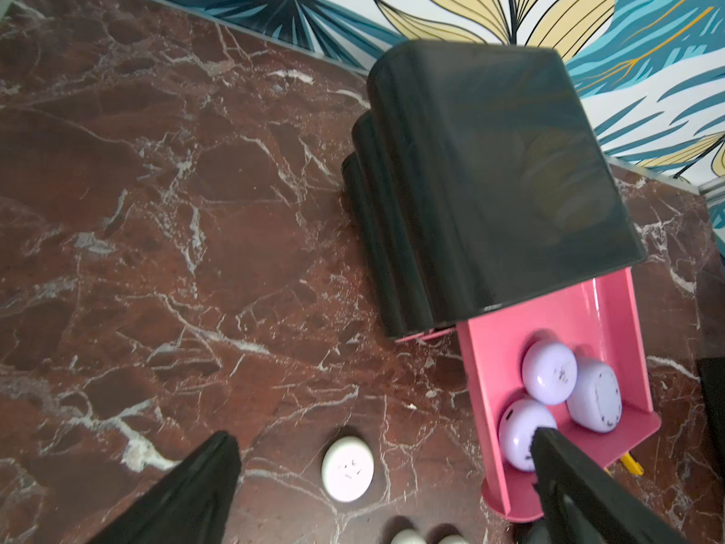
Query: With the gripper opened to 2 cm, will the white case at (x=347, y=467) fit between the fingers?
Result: no
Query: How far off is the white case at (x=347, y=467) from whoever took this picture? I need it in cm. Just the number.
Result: 28.7
